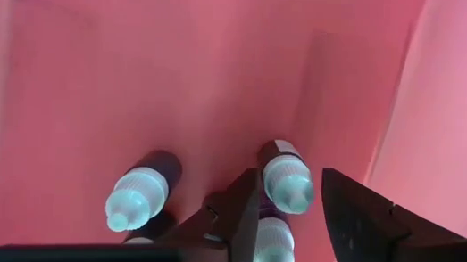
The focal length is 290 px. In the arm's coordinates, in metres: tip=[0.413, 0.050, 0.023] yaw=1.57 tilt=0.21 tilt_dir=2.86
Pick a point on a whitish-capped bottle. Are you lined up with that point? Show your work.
Whitish-capped bottle: at (285, 183)
Spot straight below the gripper: (297, 186)
Offset right in the picture ≈ -0.006 m
Offset up in the picture ≈ 0.005 m
Picture right, in the arm's axes = (cos(yaw), sin(yaw)) = (cos(1.57), sin(1.57)) = (0.001, 1.000)
Picture up, in the arm's axes = (-sin(yaw), cos(yaw)) = (-1.000, 0.001)
Move = offset right * picture right + offset up * picture up = -0.006 * (0.001, 1.000) + 0.005 * (-1.000, 0.001) = (-0.005, -0.006) m
Goal = tip + move = (0.413, 0.050) + (-0.005, -0.006) = (0.408, 0.044) m
Length of the move = sqrt((-0.005)^2 + (-0.006)^2) = 0.008 m
Lined up (within 0.02 m)? 0.008 < 0.02, so yes
